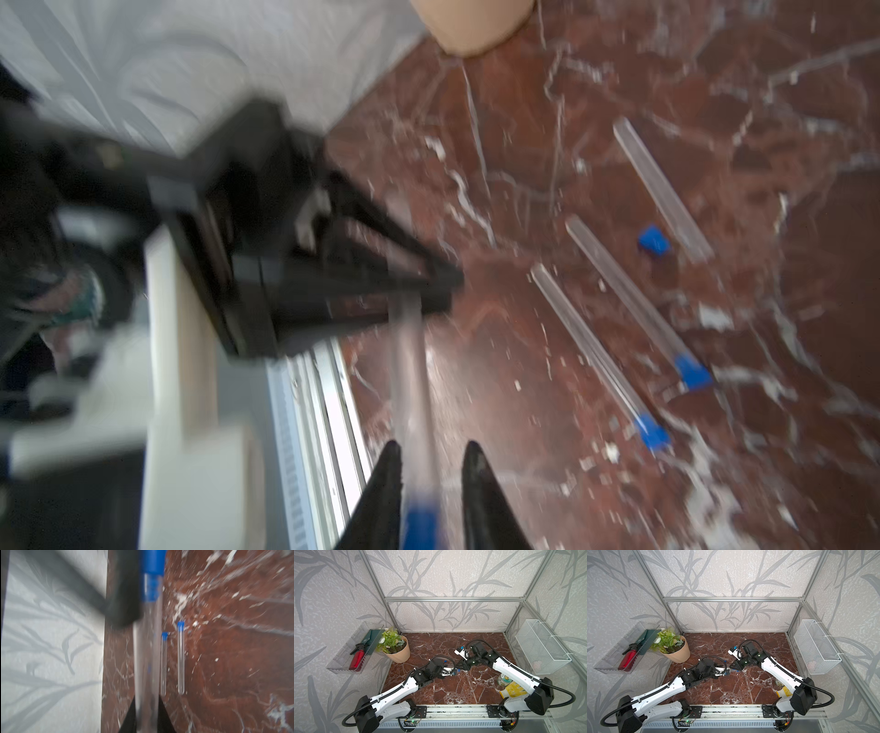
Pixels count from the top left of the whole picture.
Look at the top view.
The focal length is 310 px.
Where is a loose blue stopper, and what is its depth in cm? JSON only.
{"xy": [654, 243], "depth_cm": 26.1}
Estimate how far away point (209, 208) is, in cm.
9.4
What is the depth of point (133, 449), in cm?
7.3
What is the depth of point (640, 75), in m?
0.321
